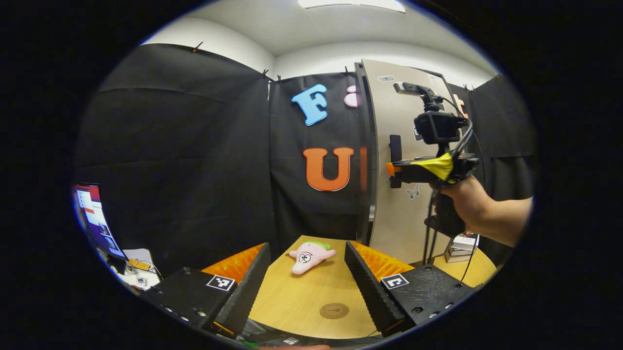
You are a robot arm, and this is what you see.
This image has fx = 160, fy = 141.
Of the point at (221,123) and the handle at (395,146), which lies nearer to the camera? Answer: handle at (395,146)
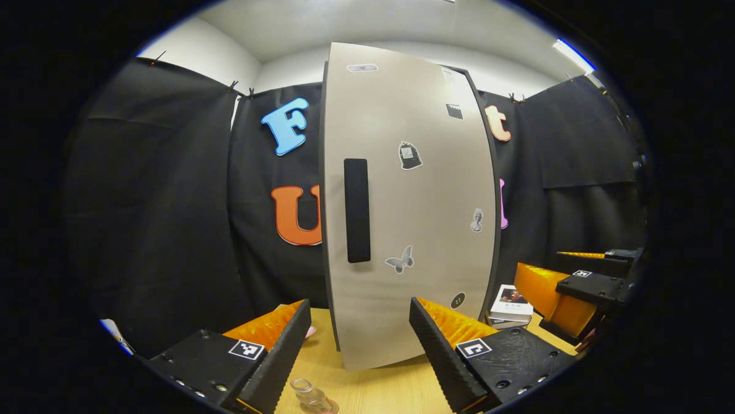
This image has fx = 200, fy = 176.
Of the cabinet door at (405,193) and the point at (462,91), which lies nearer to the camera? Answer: cabinet door at (405,193)
